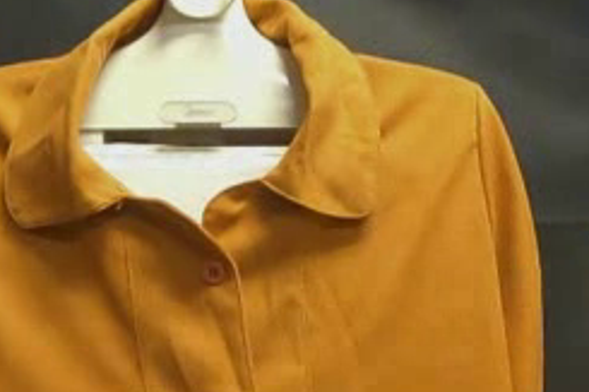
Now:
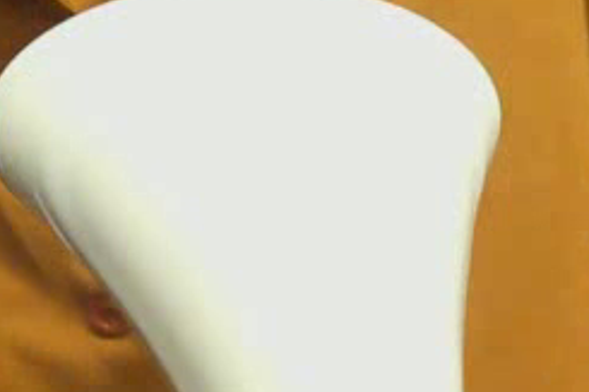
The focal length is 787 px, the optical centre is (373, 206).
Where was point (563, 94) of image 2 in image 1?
[484, 313]
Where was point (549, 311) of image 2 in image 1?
out of view
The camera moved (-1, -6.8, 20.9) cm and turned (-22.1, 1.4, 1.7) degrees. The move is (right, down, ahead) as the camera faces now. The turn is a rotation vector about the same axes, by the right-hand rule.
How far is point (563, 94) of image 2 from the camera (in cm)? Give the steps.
Same point in image 1: (484, 313)
Lens distortion: too large to triangulate
Depth: about 26.6 cm
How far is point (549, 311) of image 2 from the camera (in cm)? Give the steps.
Same point in image 1: out of view, so can't triangulate
Depth: about 27.9 cm
